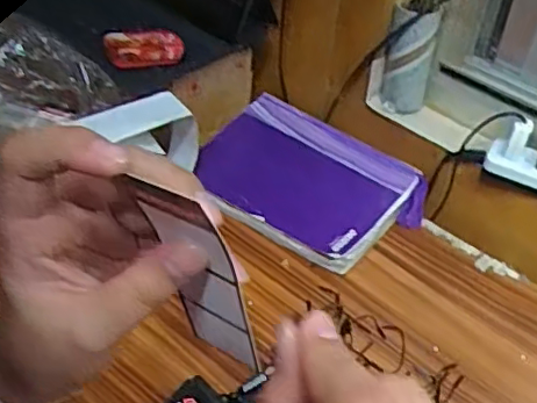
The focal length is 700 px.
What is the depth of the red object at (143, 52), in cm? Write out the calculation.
Edge pixels: (104, 51), (184, 46)
Actual size ~ 7.2 cm
Size in pixels = sqrt((184 - 104)**2 + (51 - 46)**2) = 80 px
Depth = focal length * actual size / size in pixels = 700 * 7.2 / 80 = 63.0 cm
